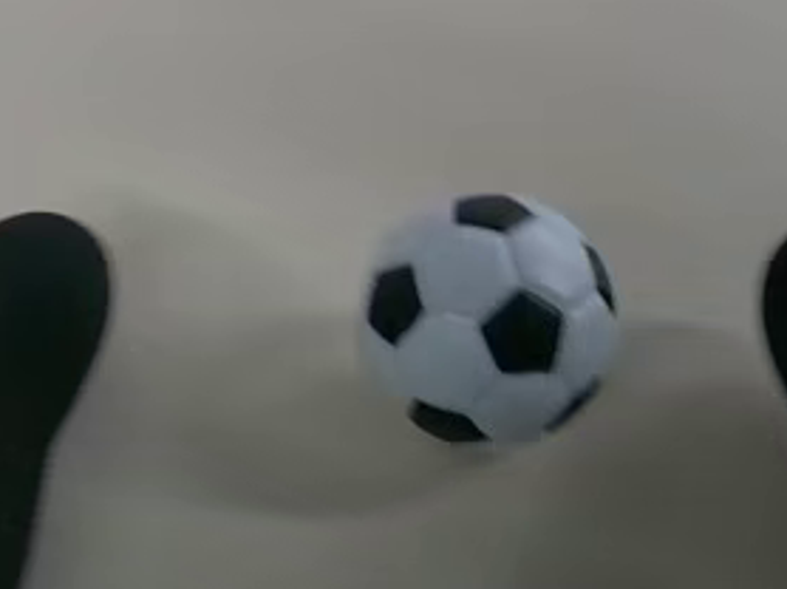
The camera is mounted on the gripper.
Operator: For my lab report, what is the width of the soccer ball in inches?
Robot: The soccer ball: about 0.8 inches.
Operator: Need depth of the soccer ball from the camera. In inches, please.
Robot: Close to 3.5 inches.
